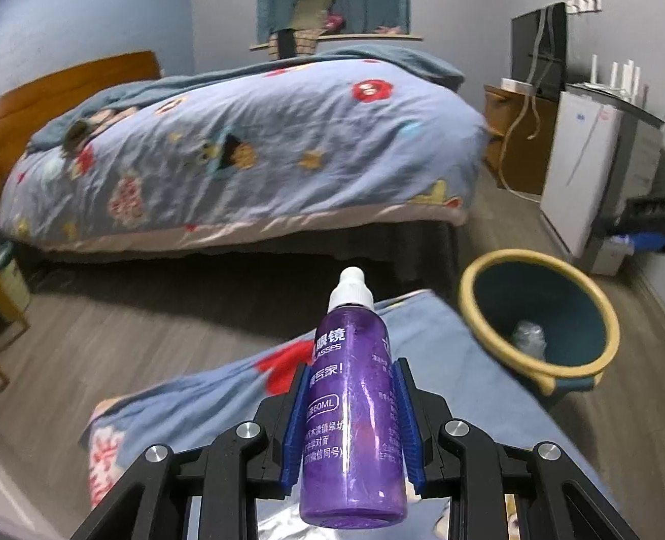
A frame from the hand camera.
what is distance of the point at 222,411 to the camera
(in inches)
12.1 in
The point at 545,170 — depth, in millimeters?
1206 mm
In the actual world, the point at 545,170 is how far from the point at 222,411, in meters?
1.598 m
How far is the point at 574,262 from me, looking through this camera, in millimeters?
811 mm
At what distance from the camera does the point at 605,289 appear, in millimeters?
736 mm
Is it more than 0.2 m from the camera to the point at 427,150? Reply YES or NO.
YES
